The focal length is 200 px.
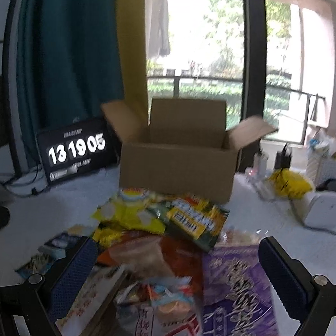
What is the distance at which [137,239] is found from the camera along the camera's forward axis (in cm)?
25.1

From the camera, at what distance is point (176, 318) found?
5.62 inches

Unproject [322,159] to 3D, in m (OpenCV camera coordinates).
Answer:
(0.427, -0.031, 0.429)

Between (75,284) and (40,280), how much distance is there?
0.019 meters

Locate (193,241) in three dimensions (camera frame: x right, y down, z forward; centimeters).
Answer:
(3.6, 10.6, 27.1)

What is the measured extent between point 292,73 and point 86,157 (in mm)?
2296

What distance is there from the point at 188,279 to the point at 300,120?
7.718 ft

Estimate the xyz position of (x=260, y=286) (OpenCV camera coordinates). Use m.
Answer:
(0.124, 0.159, 0.210)

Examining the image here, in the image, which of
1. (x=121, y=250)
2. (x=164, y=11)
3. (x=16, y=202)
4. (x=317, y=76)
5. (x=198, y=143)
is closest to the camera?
(x=121, y=250)

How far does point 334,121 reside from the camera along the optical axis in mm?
1592

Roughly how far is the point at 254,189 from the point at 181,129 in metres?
0.308

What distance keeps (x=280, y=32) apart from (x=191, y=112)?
2048 millimetres

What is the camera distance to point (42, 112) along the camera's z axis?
0.617 metres

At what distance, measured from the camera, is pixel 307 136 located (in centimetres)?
186.5

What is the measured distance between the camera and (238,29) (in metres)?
1.628

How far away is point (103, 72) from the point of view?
540 millimetres

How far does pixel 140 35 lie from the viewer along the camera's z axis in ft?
1.651

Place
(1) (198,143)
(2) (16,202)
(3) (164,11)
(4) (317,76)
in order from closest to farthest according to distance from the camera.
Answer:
1. (2) (16,202)
2. (1) (198,143)
3. (3) (164,11)
4. (4) (317,76)

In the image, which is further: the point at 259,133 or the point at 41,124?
the point at 41,124

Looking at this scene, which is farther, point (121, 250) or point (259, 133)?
point (259, 133)

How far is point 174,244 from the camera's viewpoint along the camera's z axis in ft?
0.938

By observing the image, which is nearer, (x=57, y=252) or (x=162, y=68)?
(x=57, y=252)

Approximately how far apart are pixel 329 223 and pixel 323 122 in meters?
2.072
